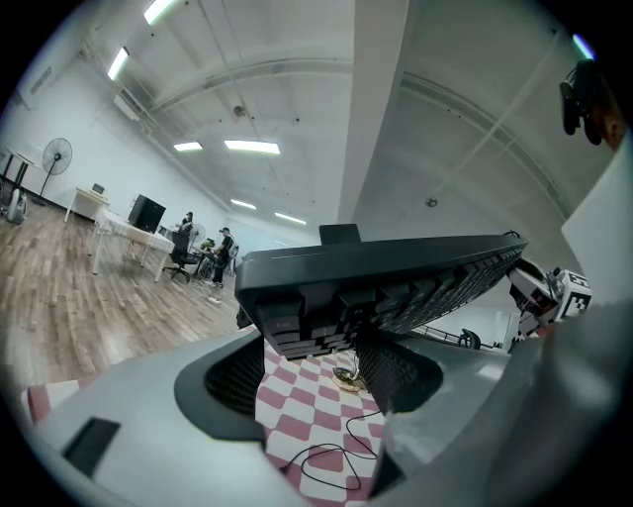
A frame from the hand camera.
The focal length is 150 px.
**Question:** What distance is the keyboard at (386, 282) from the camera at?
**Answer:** Approximately 6.6 centimetres.

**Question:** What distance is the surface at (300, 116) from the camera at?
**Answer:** Approximately 215.8 centimetres.

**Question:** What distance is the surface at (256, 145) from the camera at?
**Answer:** Approximately 218.3 centimetres.

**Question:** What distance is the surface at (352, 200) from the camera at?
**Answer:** Approximately 177.5 centimetres.

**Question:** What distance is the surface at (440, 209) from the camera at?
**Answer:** Approximately 215.8 centimetres.

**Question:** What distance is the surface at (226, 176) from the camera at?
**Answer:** Approximately 455.8 centimetres.

